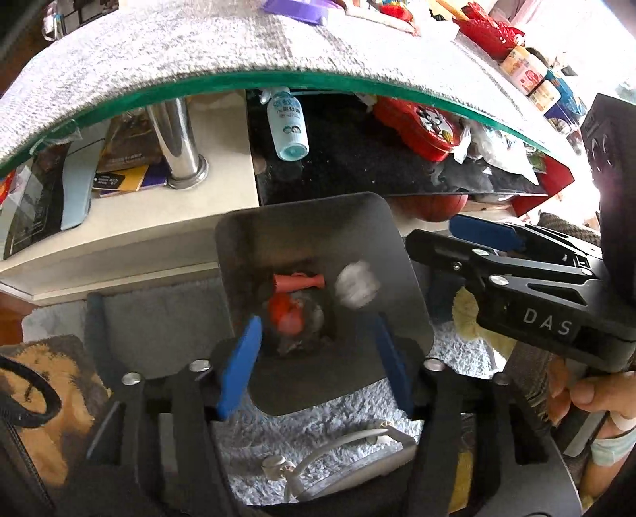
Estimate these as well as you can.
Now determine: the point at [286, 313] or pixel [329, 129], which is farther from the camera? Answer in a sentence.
It would be pixel [329, 129].
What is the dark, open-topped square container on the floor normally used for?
Holding rubbish
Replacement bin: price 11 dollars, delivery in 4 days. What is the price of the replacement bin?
The replacement bin costs 11 dollars.
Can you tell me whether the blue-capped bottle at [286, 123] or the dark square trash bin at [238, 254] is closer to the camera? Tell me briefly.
Should be the dark square trash bin.
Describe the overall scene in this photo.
A cluttered home area is seen from above, with a cloth-covered glass tabletop and shelves holding assorted items. Below them, a dark square bin with a few red and whitish things inside stands on a grey carpet. Black gripper parts with blue tips reach in from the lower edge, and a hand is visible on the right.
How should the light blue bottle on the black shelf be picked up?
Grip it gently around its body, keeping it upright
